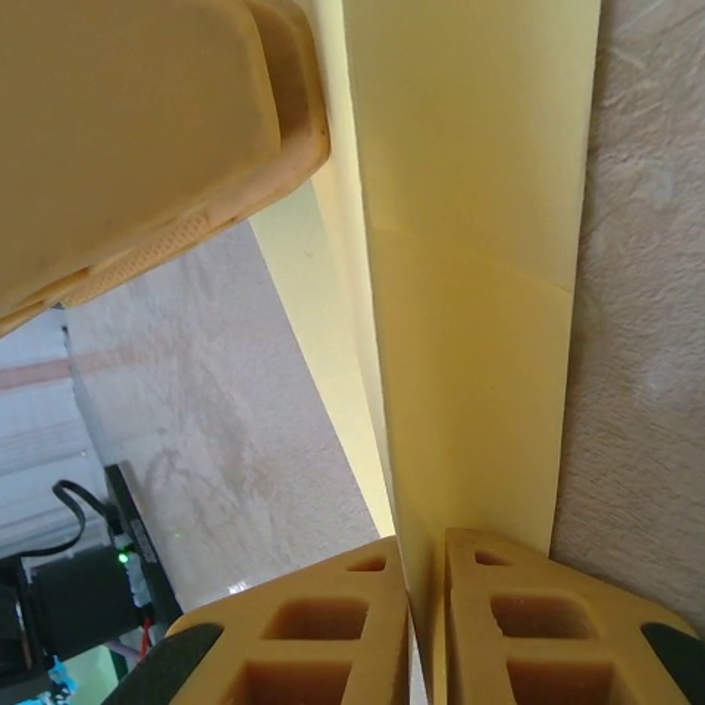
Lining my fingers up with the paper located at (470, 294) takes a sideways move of 4 millimeters to the right.
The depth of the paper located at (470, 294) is 70 millimeters.
